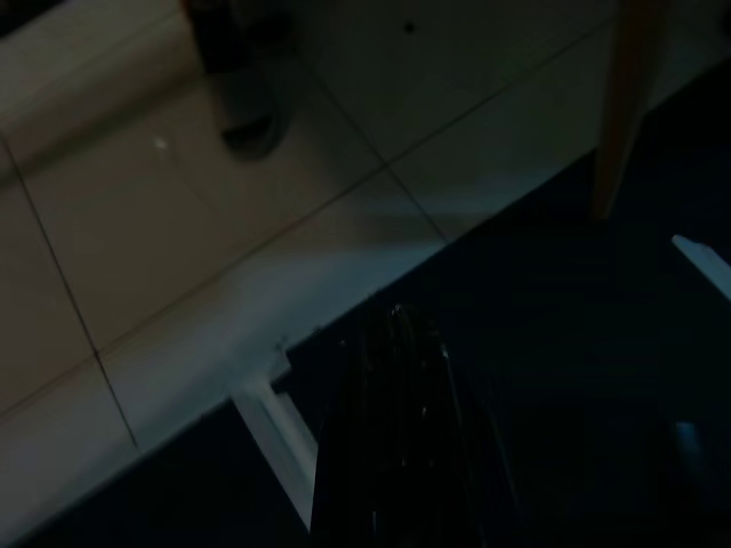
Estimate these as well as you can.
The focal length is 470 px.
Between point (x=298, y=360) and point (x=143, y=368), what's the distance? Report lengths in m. 0.244 m
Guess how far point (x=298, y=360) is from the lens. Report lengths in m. 0.664 m
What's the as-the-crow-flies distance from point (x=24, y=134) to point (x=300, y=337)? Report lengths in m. 0.712 m
